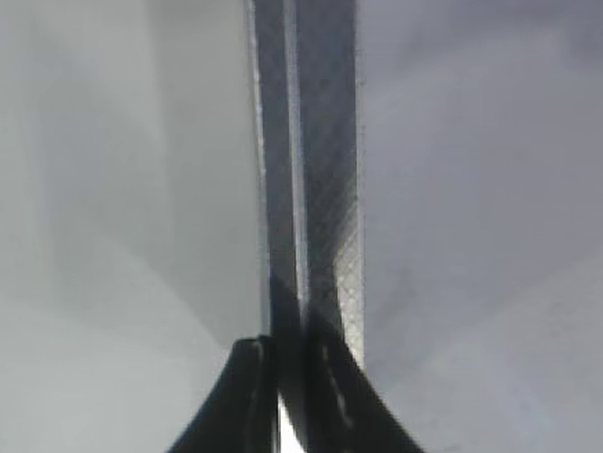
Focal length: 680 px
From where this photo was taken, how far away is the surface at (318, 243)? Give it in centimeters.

11.3 centimeters.

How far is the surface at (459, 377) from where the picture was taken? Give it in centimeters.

12.6 centimeters.

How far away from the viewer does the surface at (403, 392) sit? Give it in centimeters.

12.6 centimeters.

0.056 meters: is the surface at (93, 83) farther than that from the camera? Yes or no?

Yes.

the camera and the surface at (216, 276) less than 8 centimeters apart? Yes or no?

No.

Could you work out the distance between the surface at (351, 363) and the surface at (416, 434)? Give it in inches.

1.3 inches.

